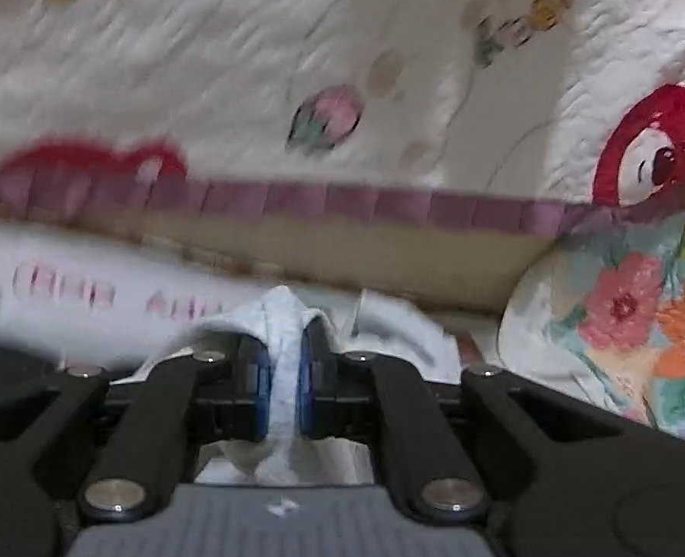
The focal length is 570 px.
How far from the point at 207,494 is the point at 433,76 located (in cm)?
57.2

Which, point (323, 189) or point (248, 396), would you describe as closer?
point (248, 396)

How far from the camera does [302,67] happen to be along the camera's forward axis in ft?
1.752

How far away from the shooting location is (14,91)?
18.15 inches

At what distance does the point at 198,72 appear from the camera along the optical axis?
0.506 meters

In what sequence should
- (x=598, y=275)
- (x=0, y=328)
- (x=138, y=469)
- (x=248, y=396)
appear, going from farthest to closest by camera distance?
(x=598, y=275) → (x=0, y=328) → (x=248, y=396) → (x=138, y=469)

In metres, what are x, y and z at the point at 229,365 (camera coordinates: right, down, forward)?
(-0.021, 0.017, 0.108)

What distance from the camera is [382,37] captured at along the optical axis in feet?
1.762

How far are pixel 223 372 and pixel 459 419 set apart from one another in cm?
4.3

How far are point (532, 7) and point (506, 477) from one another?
60.6cm

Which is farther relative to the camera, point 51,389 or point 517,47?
point 517,47

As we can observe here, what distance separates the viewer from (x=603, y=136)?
649 millimetres

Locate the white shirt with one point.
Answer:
(286, 336)

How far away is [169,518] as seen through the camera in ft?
0.206

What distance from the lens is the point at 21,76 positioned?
45.5 cm

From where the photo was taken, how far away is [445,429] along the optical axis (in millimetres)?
83

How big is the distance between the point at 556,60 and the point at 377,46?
0.224 m

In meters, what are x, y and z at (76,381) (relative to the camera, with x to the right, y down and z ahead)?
(-0.044, 0.018, 0.088)
